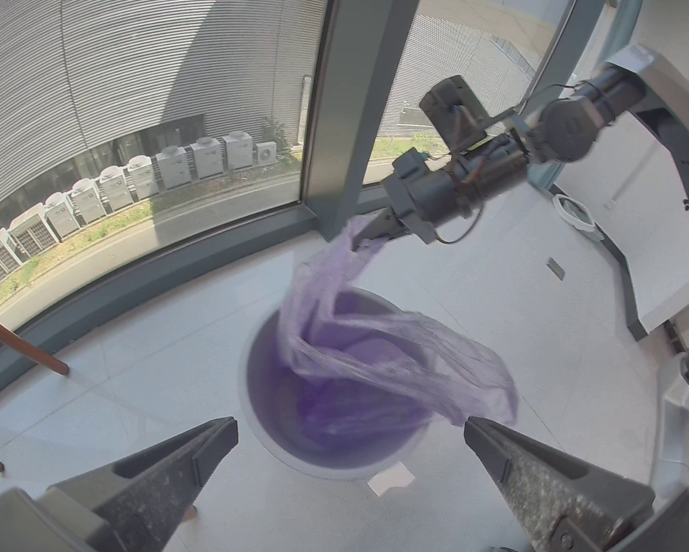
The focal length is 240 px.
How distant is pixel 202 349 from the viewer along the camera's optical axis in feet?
1.44

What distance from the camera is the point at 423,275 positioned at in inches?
27.55

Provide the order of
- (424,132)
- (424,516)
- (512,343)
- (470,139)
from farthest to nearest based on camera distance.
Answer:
(424,132)
(512,343)
(424,516)
(470,139)

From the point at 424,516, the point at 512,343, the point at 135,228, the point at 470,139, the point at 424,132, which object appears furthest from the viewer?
the point at 424,132

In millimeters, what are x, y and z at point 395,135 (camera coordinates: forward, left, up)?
(779, -172, 484)

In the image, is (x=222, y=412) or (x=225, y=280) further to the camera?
(x=225, y=280)

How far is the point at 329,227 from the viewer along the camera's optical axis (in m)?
0.66

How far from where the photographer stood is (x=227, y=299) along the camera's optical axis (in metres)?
0.52

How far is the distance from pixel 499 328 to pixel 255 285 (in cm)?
68.8

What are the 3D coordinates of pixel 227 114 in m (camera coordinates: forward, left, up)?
(0.417, 0.230, 0.329)

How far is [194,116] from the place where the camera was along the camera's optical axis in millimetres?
377

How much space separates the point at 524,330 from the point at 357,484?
0.67 m

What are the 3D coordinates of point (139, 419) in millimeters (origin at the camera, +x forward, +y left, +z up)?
(318, 383, -254)

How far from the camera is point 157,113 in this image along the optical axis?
1.071ft

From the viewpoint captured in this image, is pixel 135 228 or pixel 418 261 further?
pixel 418 261

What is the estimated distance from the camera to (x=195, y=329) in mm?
460

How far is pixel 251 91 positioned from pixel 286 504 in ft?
2.52

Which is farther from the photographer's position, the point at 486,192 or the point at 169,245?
the point at 169,245

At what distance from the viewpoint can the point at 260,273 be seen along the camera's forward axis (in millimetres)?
586

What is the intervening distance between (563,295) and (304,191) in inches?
45.21

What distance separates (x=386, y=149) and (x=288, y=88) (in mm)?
440

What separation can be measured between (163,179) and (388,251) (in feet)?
1.99

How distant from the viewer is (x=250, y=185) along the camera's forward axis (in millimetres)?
574
